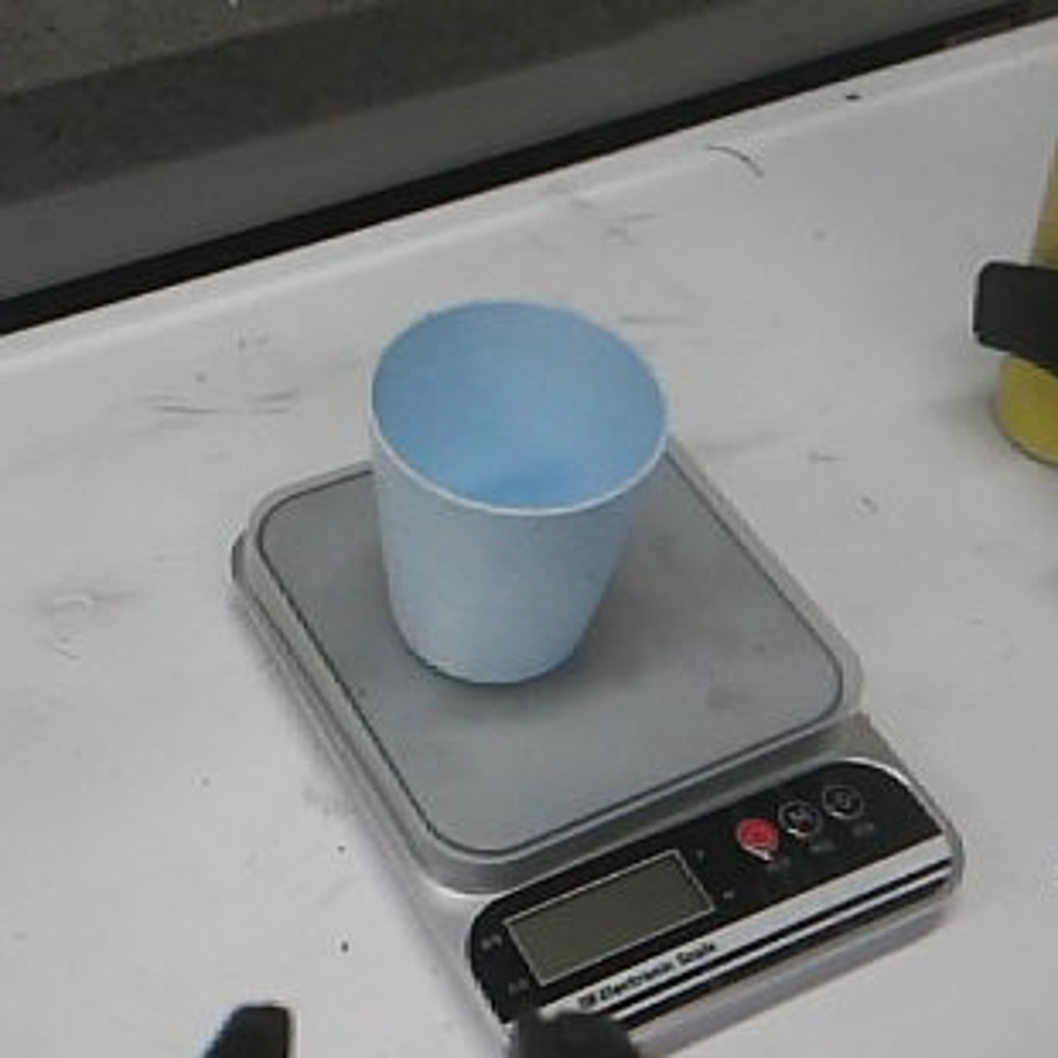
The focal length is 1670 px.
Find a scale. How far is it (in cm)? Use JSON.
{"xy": [660, 834], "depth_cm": 45.3}
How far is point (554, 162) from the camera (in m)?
0.67
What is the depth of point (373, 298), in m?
0.61
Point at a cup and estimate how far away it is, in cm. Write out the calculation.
Position in the image: (517, 418)
Endpoints: (520, 302), (520, 680)
Apparent span = 680 − 302 = 378 px
Physical span ≈ 9.9 cm
Distance from the camera = focal length × physical span ÷ apparent span = 1670 × 9.9 ÷ 378 = 43.7 cm
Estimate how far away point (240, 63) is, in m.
0.55
